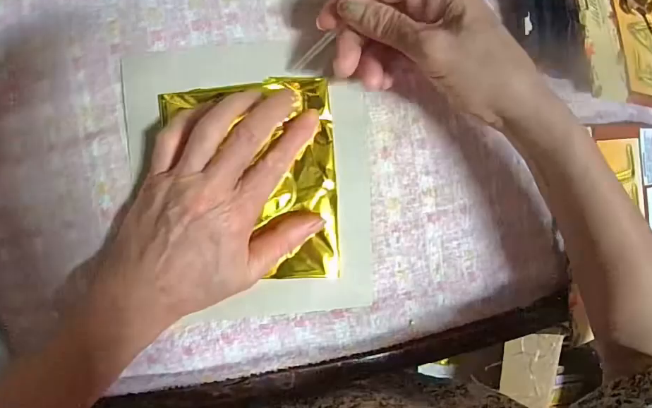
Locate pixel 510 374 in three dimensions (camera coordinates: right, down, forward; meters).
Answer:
(0.495, 0.407, 0.992)

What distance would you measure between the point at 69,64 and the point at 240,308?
21.7 cm

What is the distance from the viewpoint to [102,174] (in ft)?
0.892

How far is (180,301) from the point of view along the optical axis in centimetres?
25.7

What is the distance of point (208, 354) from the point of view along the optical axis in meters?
0.293

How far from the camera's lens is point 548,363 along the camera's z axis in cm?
94.5

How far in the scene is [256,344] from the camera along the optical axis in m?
0.302

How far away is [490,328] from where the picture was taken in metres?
0.349

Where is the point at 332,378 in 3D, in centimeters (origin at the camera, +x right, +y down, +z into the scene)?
(0.8, 13.2, 31.4)

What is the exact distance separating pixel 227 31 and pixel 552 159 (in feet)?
0.737

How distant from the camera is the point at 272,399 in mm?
304

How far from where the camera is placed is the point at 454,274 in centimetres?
33.5

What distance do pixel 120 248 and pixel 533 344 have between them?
993 mm

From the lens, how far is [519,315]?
13.95 inches

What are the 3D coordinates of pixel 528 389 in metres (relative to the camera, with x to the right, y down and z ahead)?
(0.555, 0.449, 0.981)
